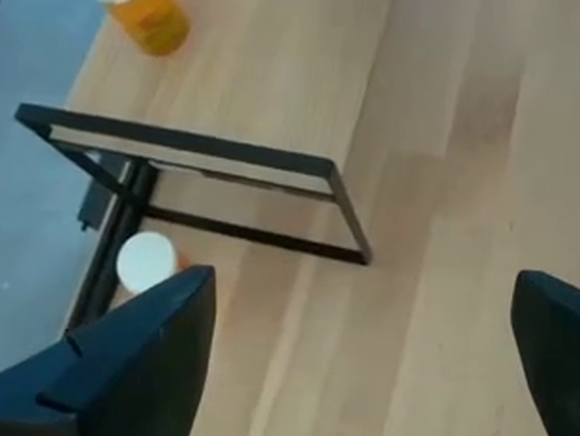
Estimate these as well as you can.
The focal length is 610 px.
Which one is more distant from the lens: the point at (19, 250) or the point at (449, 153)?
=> The more distant is the point at (19, 250).
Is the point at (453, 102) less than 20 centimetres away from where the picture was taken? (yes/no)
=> No
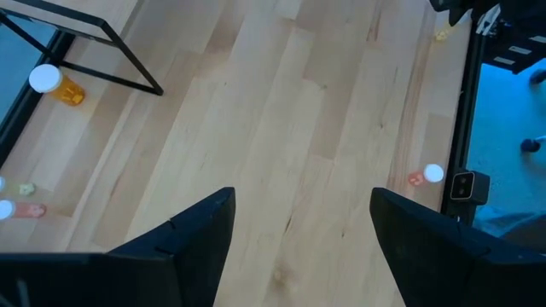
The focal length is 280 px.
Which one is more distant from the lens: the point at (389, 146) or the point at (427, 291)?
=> The more distant is the point at (389, 146).
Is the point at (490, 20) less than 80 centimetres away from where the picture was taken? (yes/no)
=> Yes
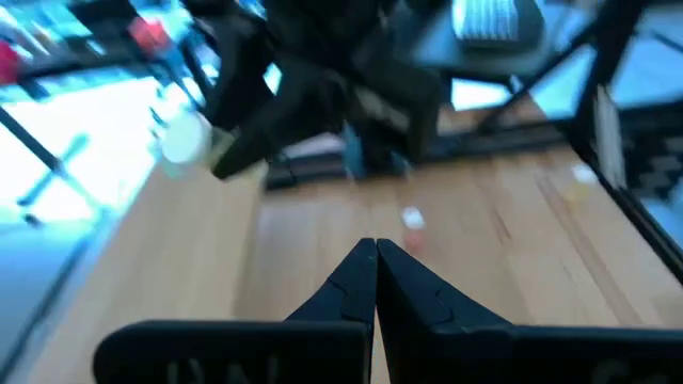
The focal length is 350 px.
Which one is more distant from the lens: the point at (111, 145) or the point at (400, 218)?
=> The more distant is the point at (111, 145).
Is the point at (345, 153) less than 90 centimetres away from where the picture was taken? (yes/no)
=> Yes
